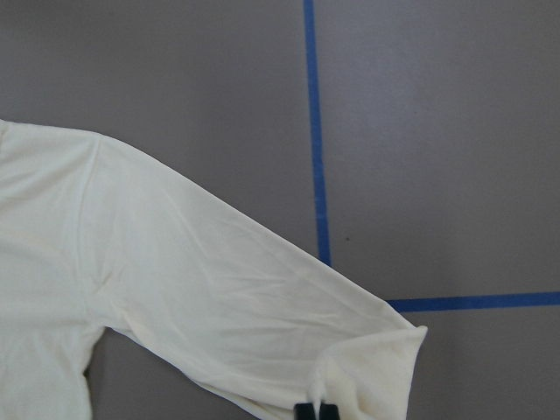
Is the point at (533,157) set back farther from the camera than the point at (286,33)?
no
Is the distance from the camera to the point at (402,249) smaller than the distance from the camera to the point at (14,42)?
yes
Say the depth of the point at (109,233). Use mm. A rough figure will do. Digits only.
379
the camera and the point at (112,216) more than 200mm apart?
yes
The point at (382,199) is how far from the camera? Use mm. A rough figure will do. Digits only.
349
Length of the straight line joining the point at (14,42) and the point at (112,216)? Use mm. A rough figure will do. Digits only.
253
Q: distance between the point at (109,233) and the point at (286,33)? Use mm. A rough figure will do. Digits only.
260
